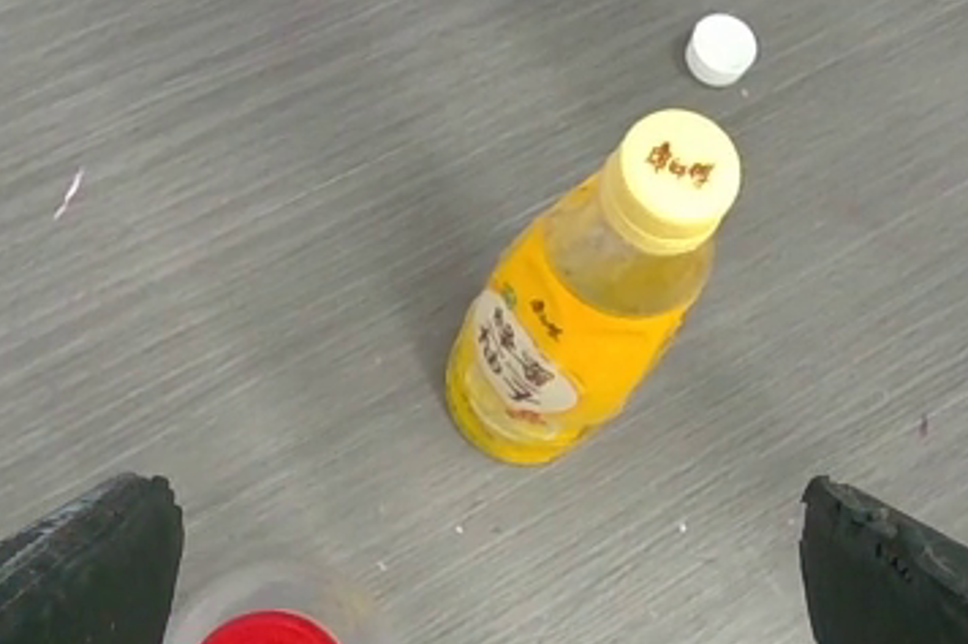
Operator: In pixel coordinates with the origin at the top-left and y increasing downward, which has the larger y value: the yellow-orange bottle near x=566, y=330 or the loose white cap near x=721, y=52?
Robot: the yellow-orange bottle
Operator: The arm sets a ruler down so it separates the yellow-orange bottle near x=566, y=330 from the loose white cap near x=721, y=52. Which side of the ruler is the loose white cap near x=721, y=52 on in the image, left or right?
Robot: right
Operator: To retreat from the loose white cap near x=721, y=52, should a gripper at the image's centre head right or left in the picture?
Robot: left
Operator: If a fog effect that thickens with distance were added to this image, which of the loose white cap near x=721, y=52 or the yellow-orange bottle near x=566, y=330 would look more washed out?
Robot: the loose white cap
Operator: Does the yellow-orange bottle near x=566, y=330 fail to be farther from the camera than the loose white cap near x=721, y=52?
Robot: yes
